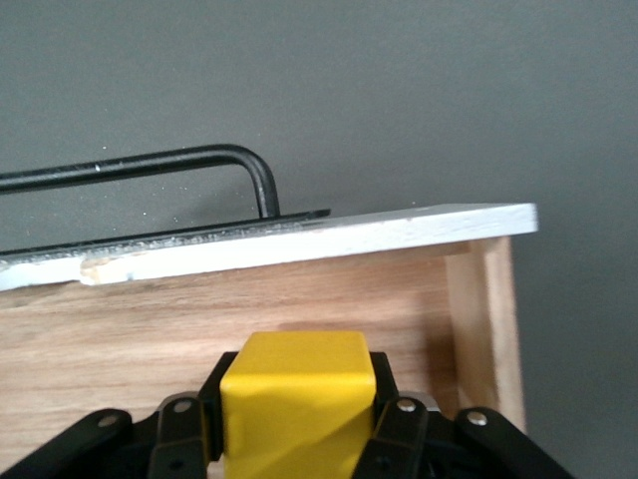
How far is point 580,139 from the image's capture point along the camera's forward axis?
297mm

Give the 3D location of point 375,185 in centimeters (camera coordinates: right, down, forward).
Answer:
(4.2, -4.4, 30.1)

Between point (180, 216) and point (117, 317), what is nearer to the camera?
point (117, 317)

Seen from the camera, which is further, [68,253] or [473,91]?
[473,91]

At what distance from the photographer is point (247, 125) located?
296 millimetres

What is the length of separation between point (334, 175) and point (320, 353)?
7.38 inches

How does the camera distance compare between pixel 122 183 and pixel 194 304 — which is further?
pixel 122 183

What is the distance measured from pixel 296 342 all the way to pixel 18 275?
0.10 m

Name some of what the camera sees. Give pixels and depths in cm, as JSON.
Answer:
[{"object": "block", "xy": [295, 404], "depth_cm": 11.9}]

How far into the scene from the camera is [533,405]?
1.054 ft

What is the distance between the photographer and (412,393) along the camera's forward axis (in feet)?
0.42

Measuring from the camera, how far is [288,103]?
0.29 m

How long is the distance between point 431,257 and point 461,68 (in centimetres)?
18.6

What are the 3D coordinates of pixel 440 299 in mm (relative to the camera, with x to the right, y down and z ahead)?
(58, 29, 187)

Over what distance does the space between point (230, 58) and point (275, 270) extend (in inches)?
7.56

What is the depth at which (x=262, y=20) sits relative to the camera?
0.29 m

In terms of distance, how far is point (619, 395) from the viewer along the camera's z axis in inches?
12.60

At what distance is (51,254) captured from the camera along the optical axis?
0.440 feet
